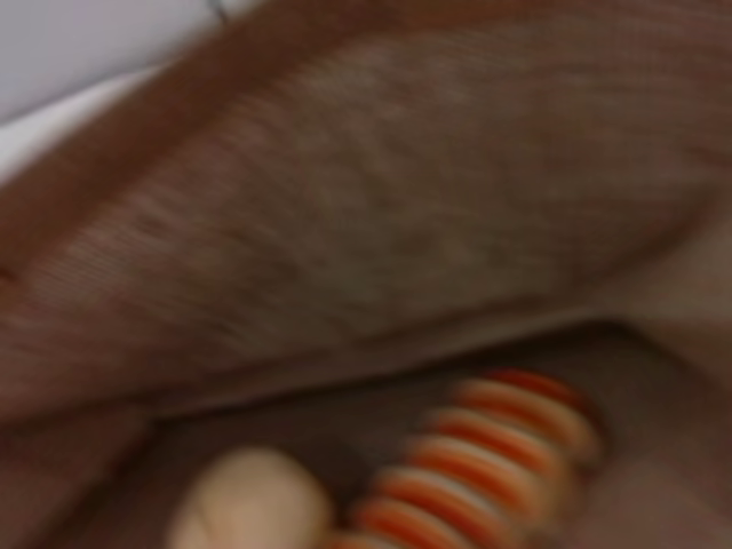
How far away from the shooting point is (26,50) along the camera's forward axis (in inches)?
25.81

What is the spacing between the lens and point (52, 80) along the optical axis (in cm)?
67.6

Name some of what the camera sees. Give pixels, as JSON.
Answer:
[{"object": "bread", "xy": [486, 452]}, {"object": "pastry", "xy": [246, 503]}, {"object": "handbag", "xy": [378, 229]}]
